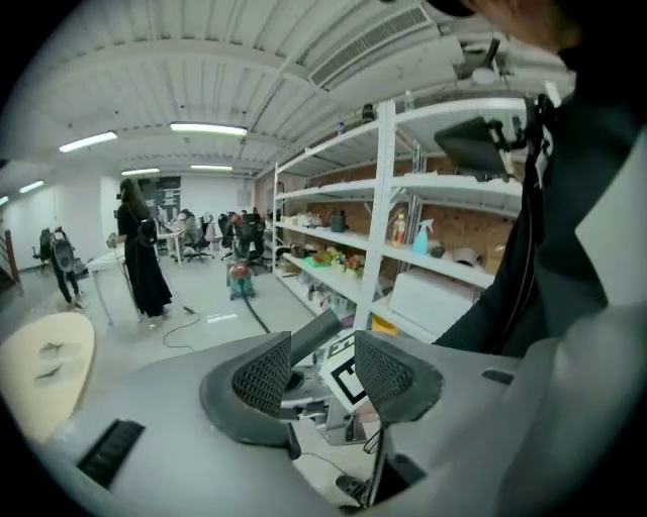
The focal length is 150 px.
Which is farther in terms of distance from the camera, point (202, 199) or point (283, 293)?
point (202, 199)

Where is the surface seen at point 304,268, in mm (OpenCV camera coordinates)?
(-239, 123, 1787)

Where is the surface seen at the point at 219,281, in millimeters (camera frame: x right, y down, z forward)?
(-1875, 421, 2407)

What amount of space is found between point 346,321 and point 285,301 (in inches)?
39.35

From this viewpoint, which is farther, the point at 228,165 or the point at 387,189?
the point at 228,165

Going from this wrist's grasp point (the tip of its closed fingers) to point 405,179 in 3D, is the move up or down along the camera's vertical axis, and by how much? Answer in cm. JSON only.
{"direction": "up", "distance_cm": 50.9}

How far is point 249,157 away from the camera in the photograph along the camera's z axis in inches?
160.37

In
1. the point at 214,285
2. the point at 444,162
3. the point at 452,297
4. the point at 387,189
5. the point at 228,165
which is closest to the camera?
the point at 452,297

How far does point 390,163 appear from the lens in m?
0.824

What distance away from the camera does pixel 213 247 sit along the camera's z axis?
13.680 feet

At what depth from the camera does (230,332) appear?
137.1cm

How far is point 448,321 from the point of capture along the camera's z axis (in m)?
0.690

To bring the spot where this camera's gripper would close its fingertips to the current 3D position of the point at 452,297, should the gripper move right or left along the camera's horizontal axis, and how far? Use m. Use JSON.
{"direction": "right", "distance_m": 0.682}

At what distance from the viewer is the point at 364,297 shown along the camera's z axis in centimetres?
111.0

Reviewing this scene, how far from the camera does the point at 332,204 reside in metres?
2.309

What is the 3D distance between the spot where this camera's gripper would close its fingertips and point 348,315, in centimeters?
161.7

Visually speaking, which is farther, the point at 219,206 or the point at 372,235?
the point at 219,206

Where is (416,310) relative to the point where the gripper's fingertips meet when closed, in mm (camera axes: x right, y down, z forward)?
(556, 276, 734)

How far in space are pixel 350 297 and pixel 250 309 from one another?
128.3 cm

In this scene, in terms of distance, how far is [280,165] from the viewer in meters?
3.779

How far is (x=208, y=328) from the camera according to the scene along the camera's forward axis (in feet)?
4.402

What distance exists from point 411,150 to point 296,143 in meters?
2.855

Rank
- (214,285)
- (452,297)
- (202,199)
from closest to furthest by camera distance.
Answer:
1. (452,297)
2. (214,285)
3. (202,199)

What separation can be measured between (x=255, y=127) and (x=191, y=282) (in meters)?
3.255

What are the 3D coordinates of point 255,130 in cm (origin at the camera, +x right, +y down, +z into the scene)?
(-148.3, -270.9, 253.6)

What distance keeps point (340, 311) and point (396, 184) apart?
134.6 cm

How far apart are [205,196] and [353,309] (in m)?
6.738
